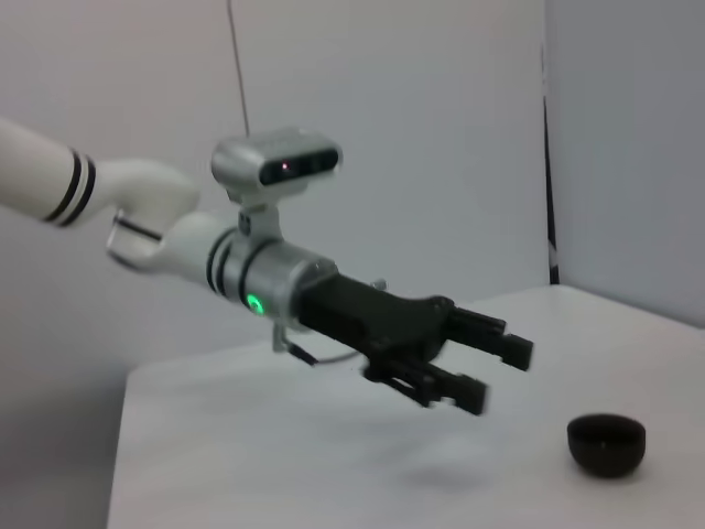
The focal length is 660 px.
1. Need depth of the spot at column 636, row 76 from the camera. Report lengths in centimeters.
75
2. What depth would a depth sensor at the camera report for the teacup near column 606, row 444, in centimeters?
46
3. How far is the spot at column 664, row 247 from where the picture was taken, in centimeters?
77
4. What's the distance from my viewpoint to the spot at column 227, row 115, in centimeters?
78
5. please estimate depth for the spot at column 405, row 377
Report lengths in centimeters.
43
